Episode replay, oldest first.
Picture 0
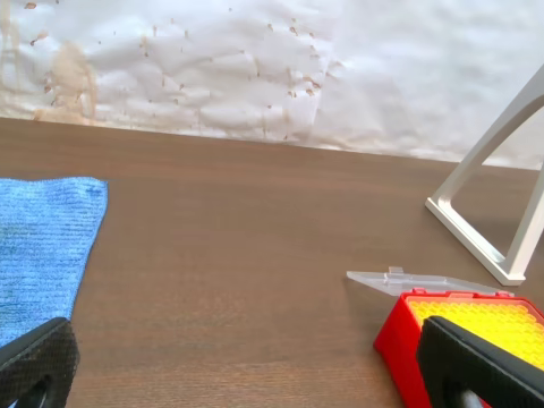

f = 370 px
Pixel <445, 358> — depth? approximately 3.3 in
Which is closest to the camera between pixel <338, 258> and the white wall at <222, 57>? pixel <338, 258>
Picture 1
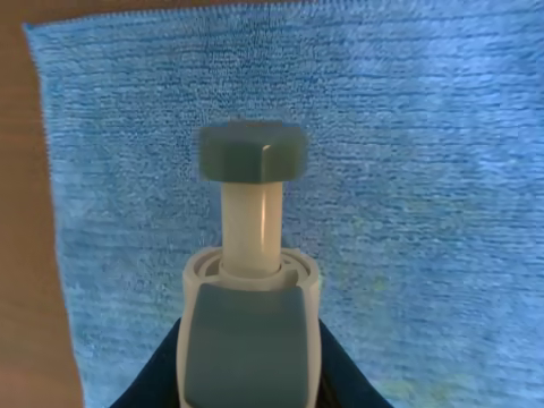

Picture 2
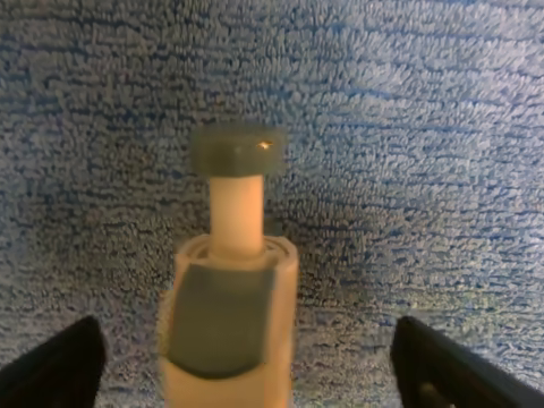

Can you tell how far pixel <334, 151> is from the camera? approximately 3.8 in
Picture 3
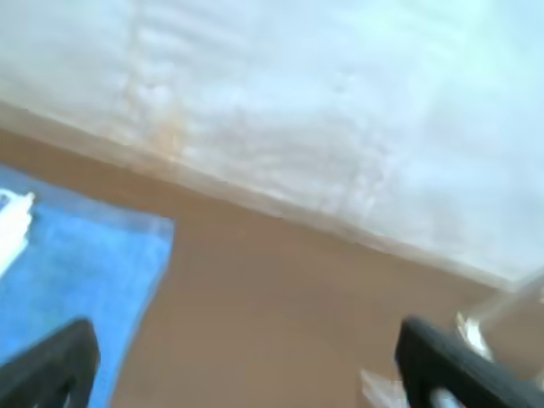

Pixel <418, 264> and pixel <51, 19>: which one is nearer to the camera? pixel <51, 19>
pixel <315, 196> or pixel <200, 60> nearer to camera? pixel <200, 60>
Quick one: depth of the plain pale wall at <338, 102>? approximately 23.9 in
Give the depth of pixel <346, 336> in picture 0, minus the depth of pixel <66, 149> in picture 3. -9.2 in
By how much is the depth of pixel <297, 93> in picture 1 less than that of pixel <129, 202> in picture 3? 13.6 in
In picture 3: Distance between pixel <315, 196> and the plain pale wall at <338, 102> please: approximately 6.8 in
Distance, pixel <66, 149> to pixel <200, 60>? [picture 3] approximately 10.0 in
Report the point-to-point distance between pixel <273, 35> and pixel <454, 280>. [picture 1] approximately 5.6 in
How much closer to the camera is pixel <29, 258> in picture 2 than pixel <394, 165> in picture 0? 22.5 in
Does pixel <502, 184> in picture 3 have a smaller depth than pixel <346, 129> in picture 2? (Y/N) N
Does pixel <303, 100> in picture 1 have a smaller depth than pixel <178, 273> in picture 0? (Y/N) Y
